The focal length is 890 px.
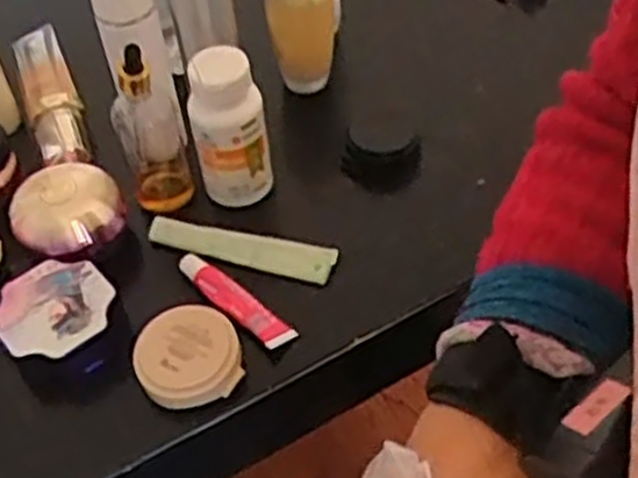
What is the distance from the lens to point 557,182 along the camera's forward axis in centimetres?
36.8

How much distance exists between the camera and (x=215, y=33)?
2.145 ft

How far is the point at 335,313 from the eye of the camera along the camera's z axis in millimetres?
588

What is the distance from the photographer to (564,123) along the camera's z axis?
0.385m

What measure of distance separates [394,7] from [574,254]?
898 millimetres

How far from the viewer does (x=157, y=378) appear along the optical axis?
0.535 meters

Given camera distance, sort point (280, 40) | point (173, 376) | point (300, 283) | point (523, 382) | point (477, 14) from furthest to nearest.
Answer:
point (477, 14), point (280, 40), point (300, 283), point (173, 376), point (523, 382)

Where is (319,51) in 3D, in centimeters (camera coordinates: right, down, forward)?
(0.0, -14.7, 69.8)

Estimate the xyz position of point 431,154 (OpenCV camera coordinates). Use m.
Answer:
(0.084, -0.064, 0.668)

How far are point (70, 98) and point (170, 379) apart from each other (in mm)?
264

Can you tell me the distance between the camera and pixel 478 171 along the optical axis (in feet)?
2.161

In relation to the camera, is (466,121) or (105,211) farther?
(466,121)

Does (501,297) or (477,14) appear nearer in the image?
(501,297)

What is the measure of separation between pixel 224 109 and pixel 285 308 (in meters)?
0.137

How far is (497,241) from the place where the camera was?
37.4 cm

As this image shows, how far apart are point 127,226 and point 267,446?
0.598 ft

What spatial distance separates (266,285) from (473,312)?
0.844 feet

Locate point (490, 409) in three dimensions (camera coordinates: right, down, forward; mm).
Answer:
(64, 64, 332)

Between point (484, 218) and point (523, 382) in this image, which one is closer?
point (523, 382)

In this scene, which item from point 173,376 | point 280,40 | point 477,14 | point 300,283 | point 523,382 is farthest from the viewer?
point 477,14

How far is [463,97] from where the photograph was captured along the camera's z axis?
700 mm

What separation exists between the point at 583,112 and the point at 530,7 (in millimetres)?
467

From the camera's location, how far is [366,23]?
3.840 ft
